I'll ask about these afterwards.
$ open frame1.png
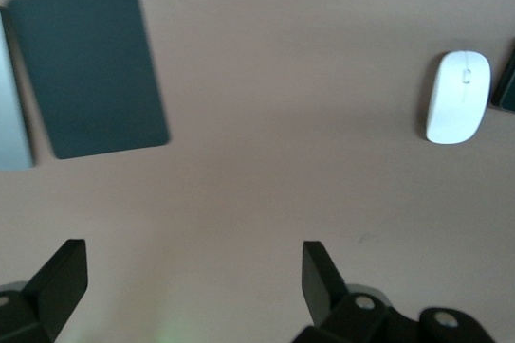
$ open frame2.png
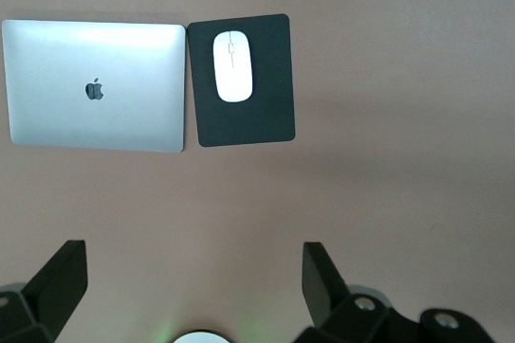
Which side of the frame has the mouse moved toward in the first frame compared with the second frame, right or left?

Right

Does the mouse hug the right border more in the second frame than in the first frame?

No

